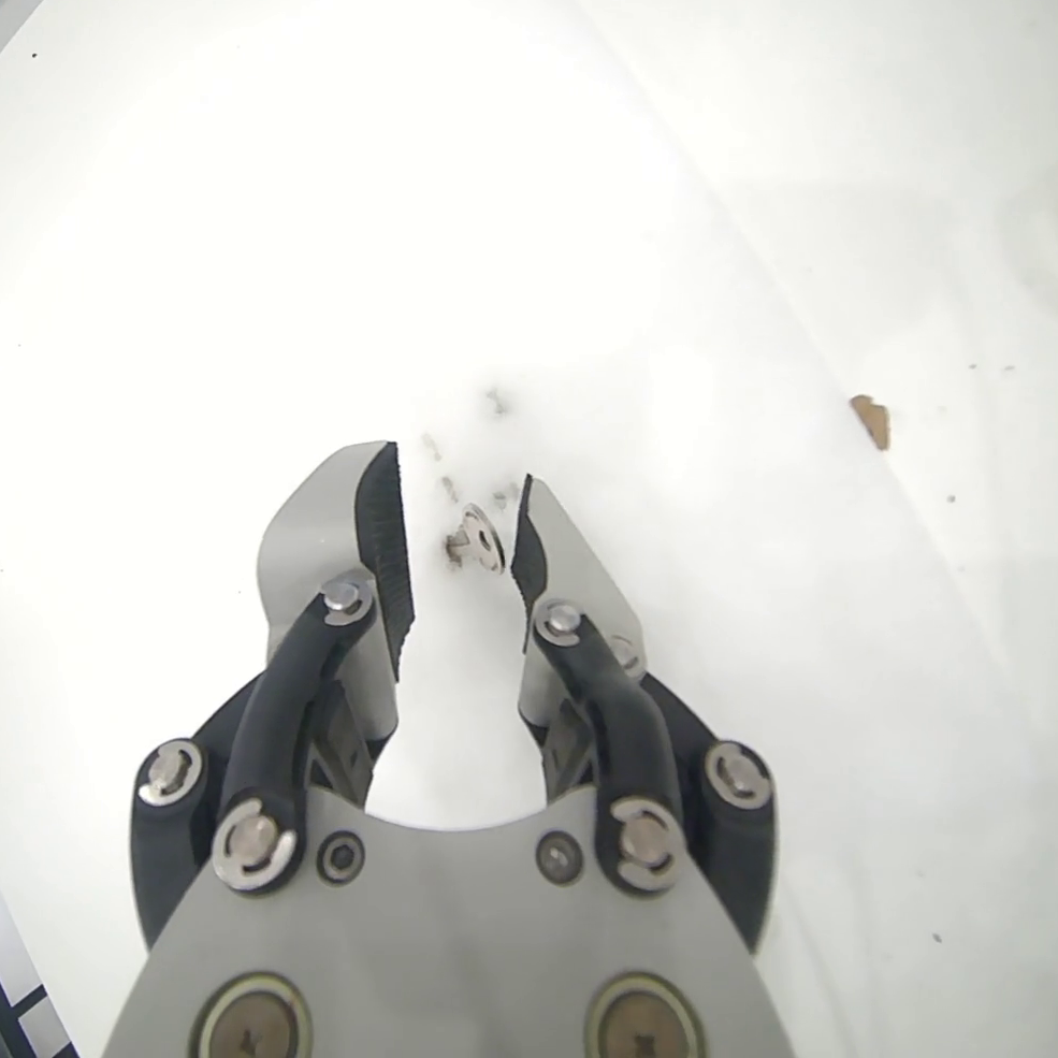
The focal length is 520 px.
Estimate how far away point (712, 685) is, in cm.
13.8
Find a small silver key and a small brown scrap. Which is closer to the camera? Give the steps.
Small silver key: pixel (475, 541), depth ≈ 15.8 cm
Small brown scrap: pixel (871, 424), depth ≈ 12.6 cm
Depths: 12.6 < 15.8
Closer to the camera: small brown scrap
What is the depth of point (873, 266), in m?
0.126
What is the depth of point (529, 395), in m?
0.153
